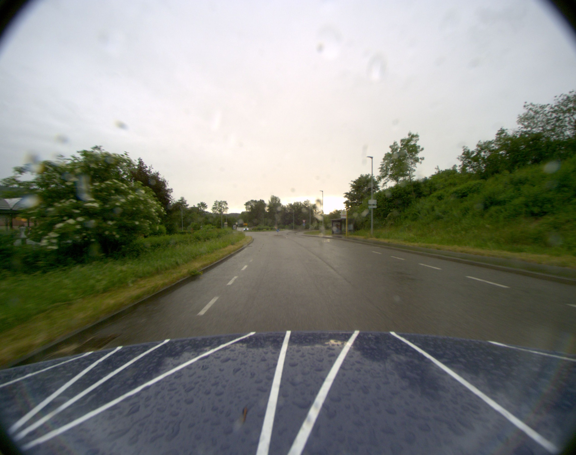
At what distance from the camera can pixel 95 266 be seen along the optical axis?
6832 millimetres

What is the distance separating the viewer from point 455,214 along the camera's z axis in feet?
44.7

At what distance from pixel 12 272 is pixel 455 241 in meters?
17.7

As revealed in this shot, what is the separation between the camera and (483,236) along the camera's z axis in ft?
34.2

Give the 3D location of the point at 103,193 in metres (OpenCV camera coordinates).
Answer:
(-5.86, -1.15, 6.37)

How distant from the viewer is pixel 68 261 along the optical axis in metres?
6.37

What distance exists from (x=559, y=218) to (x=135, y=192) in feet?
56.4

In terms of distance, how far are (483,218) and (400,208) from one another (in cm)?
931

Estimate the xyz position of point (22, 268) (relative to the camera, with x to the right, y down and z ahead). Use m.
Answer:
(-6.89, 0.99, 5.22)

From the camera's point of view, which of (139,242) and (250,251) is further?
(250,251)

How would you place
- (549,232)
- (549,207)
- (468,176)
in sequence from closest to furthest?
1. (549,232)
2. (549,207)
3. (468,176)

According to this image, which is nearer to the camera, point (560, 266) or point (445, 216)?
point (560, 266)

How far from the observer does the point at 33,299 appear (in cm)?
388

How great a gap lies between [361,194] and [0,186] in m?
37.8

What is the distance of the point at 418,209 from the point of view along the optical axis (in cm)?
1830

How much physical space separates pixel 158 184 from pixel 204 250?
389 inches

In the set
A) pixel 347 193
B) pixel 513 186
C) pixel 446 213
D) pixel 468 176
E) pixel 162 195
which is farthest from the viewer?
pixel 347 193

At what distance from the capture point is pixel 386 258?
30.8 feet

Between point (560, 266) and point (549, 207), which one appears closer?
point (560, 266)

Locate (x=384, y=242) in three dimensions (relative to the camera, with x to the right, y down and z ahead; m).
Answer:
(7.58, 0.99, 16.13)

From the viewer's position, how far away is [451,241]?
1147cm

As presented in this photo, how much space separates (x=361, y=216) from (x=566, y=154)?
1696cm

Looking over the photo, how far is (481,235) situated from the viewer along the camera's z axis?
34.7ft
